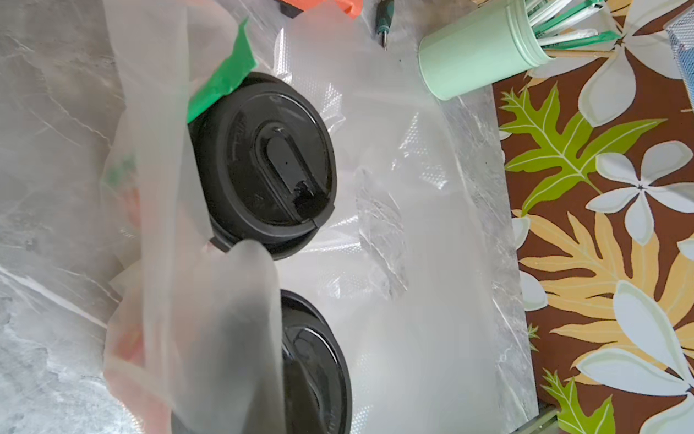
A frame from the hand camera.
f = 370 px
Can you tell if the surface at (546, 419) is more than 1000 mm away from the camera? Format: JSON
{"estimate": false}

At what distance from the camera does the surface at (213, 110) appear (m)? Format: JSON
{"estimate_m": 0.152}

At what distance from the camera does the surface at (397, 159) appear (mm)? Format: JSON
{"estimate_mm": 538}

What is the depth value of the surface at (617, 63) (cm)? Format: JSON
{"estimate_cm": 69.7}

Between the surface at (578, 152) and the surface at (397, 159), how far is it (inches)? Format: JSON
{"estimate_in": 15.5}

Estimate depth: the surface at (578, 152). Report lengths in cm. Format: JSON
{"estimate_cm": 74.0}

